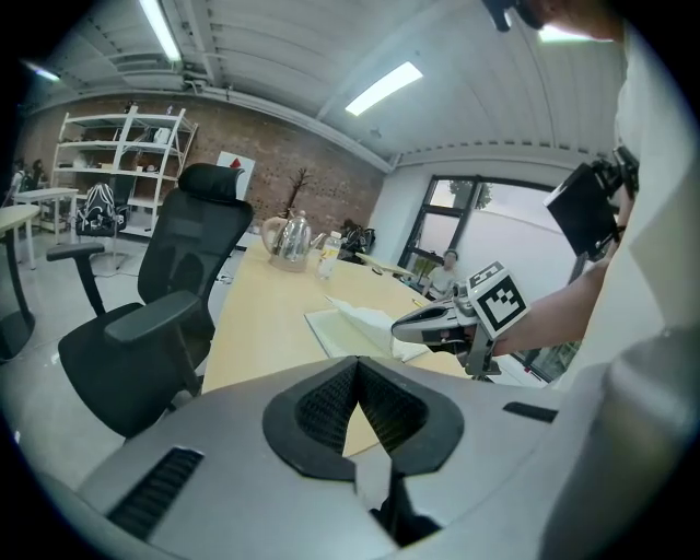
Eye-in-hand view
what depth is the spot at <372, 247> at 3.67 meters
Compared with the spot at <266, 302>, is the spot at <391, 208> farther from the camera? Return a boolean. true
Do you think the spot at <409, 321> or the spot at <416, 224> is closer to the camera? the spot at <409, 321>
From the camera, how far is the spot at <294, 318>? 0.36 meters
Would you say the spot at <362, 188> sits under 7 meters away from the camera? Return a boolean. true
